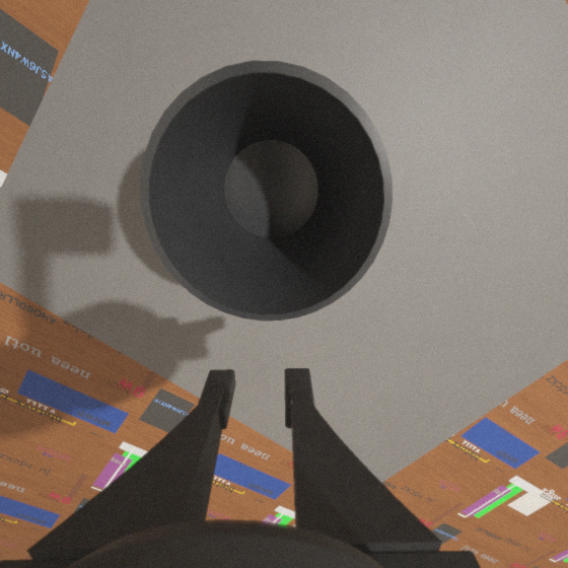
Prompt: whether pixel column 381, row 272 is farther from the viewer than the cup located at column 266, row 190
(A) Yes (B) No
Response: A

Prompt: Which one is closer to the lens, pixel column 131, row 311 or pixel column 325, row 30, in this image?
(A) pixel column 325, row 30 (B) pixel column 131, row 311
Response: A

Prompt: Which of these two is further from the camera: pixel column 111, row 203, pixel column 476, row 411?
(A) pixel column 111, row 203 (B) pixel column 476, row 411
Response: B

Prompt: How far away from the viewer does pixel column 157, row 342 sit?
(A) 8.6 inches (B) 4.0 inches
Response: A

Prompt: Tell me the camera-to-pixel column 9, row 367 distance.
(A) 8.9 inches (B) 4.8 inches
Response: A

